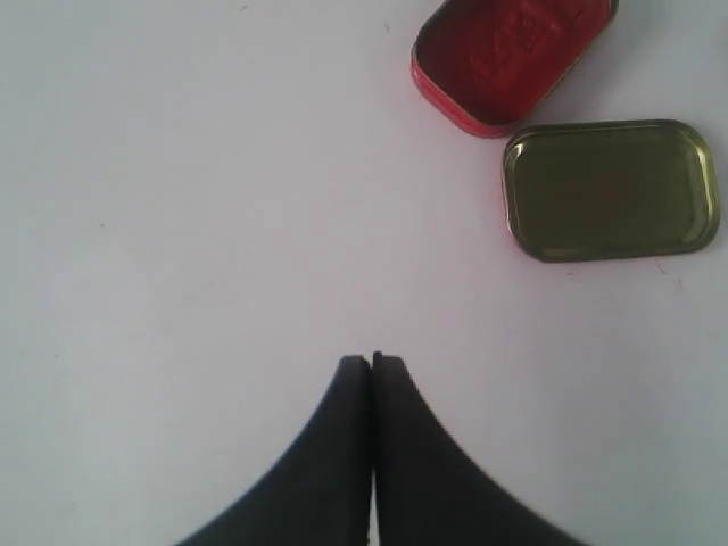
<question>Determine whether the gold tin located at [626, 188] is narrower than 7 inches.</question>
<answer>yes</answer>
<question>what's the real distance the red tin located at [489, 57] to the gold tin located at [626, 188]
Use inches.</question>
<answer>about 4.5 inches</answer>
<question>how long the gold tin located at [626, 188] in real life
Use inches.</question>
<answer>about 5.1 inches</answer>
